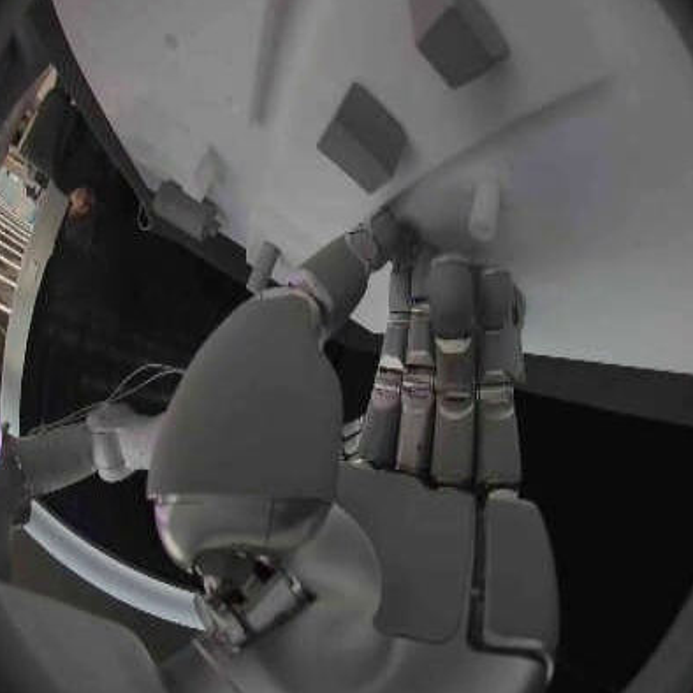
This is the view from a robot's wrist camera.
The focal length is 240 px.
Prompt: How far is the spot at pixel (493,124) from me, looking through this camera in cm?
Response: 5 cm

Prompt: How much distance separates the camera from the spot at pixel (530,275) in cm?
Response: 10 cm

Prompt: From where this photo was taken, how far away is the spot at pixel (539,387) in cm?
Response: 21 cm

Prompt: Which is closer: the spot at pixel (542,347), the spot at pixel (206,227)?
Response: the spot at pixel (542,347)

Prompt: Quick one: depth of the spot at pixel (366,380) in cm?
Response: 122 cm

Prompt: What is the true 3D distance from the spot at pixel (206,227) to the spot at pixel (539,387) in cm?
Response: 37 cm

